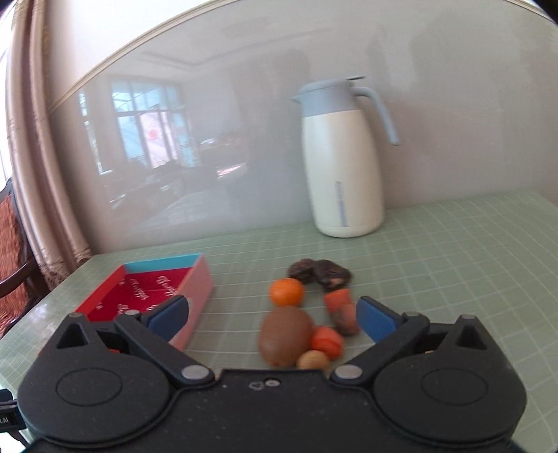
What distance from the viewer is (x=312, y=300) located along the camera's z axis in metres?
0.302

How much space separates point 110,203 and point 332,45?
696mm

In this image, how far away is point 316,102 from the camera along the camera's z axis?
14.32 inches

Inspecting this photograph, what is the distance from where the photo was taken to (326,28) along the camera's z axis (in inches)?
15.20

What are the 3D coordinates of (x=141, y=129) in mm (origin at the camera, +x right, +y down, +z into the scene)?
(-324, -263, 543)

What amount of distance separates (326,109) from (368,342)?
0.328 metres

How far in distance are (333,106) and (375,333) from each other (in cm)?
35.2

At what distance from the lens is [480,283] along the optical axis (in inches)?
9.22

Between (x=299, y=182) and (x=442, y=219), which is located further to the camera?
(x=299, y=182)

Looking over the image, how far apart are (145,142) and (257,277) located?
0.446 m

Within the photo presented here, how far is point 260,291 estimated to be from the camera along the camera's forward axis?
1.139 feet

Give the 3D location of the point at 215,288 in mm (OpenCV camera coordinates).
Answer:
(-87, 78, 379)

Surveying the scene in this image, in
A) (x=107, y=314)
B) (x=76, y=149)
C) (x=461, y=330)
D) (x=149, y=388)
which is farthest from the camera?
(x=76, y=149)

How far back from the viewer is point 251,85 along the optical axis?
18.33 inches

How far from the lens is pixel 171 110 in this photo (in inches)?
20.21

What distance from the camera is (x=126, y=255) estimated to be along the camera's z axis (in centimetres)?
59.2

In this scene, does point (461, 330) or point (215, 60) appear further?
point (215, 60)

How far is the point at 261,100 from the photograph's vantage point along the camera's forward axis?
18.76 inches

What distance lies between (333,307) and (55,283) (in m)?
0.844

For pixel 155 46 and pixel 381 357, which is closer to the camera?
pixel 381 357

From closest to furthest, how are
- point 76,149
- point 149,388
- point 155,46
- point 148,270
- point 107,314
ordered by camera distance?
point 149,388 < point 107,314 < point 148,270 < point 155,46 < point 76,149

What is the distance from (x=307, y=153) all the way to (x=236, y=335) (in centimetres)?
30.1

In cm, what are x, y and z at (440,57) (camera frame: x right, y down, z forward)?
(34.5, -37.1, 35.7)
